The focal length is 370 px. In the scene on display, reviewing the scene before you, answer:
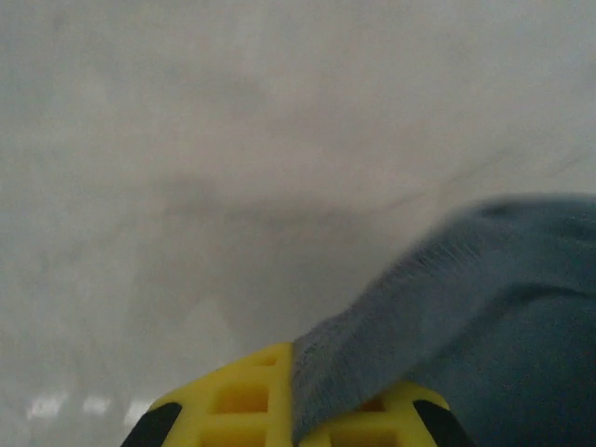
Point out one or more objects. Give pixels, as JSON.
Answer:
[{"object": "cloth", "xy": [484, 308]}]

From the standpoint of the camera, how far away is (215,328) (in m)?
0.20

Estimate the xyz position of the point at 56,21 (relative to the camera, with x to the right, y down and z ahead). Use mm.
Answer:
(-108, -92, 165)

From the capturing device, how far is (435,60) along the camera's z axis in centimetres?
22.0

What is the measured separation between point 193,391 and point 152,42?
0.17 meters

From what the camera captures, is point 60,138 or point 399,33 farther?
point 399,33

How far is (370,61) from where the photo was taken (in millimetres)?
208

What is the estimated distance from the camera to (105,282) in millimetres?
179

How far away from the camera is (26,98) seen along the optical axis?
16.4 cm

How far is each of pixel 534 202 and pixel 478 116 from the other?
73mm

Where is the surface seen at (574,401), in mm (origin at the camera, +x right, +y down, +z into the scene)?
(165, 104, 213)

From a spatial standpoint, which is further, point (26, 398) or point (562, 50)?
point (562, 50)

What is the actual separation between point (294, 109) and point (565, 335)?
0.21 metres

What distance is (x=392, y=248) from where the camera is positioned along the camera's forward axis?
221 mm

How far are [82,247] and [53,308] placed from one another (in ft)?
0.11

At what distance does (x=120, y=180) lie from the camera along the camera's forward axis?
0.18 meters

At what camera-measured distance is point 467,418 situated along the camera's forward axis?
20.7cm

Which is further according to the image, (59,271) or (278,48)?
(278,48)
